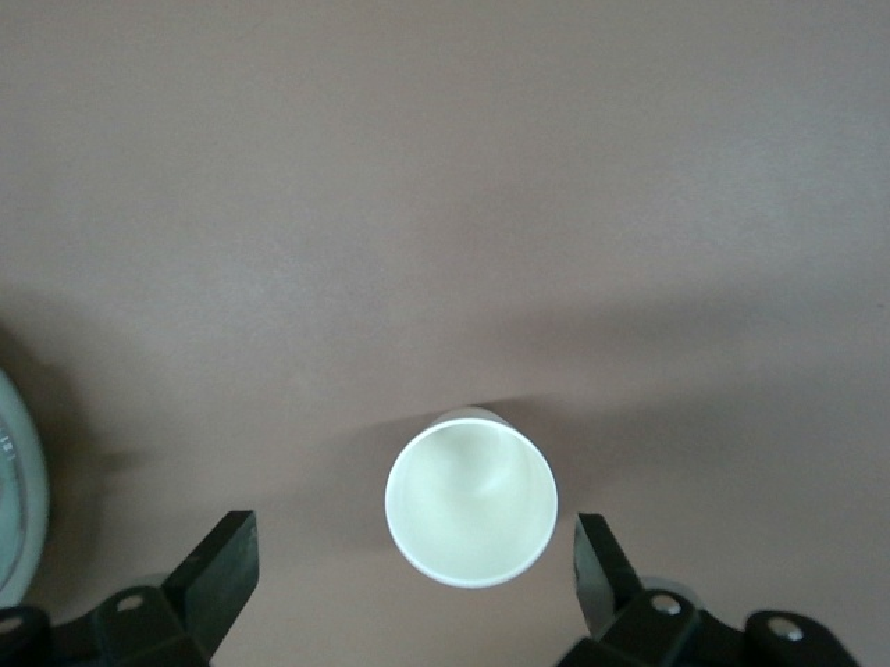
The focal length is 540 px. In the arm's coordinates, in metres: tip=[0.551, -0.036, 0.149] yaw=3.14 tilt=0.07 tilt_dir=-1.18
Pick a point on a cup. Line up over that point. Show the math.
Cup: pixel (470, 487)
Spot straight below the gripper: (440, 439)
Gap right in the picture ≈ 0.017 m
Gap up in the picture ≈ -0.029 m
Picture right, in the arm's axes = (cos(yaw), sin(yaw)) = (cos(3.14), sin(3.14)) = (-1.000, 0.002)
Picture up, in the arm's axes = (-sin(yaw), cos(yaw)) = (-0.002, -1.000)
Move = gap right * picture right + gap up * picture up = 0.017 * (-1.000, 0.002) + (-0.029) * (-0.002, -1.000) = (-0.017, 0.029) m
New position = tip + move = (0.551, -0.036) + (-0.017, 0.029) = (0.534, -0.007) m
Length of the move = sqrt((-0.017)^2 + 0.029^2) = 0.034 m
Lined up before moving (within 0.02 m)? 0.034 >= 0.02, so no
